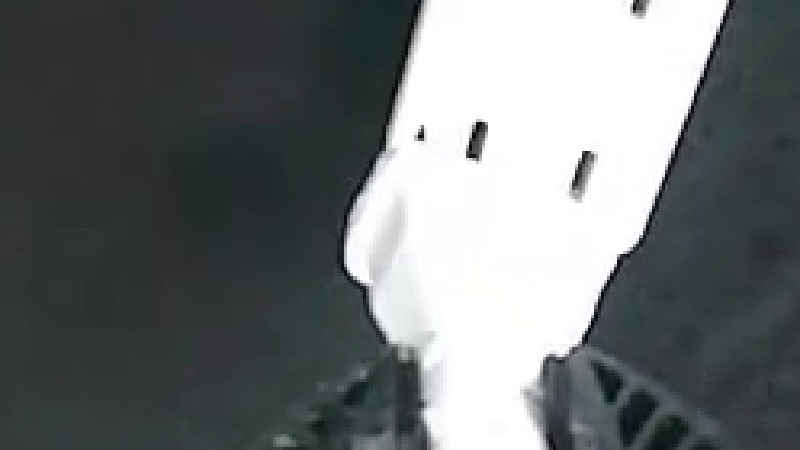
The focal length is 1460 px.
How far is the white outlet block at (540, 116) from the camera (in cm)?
15.2
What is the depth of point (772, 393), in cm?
19.1
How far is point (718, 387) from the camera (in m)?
0.190
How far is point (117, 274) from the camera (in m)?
0.180
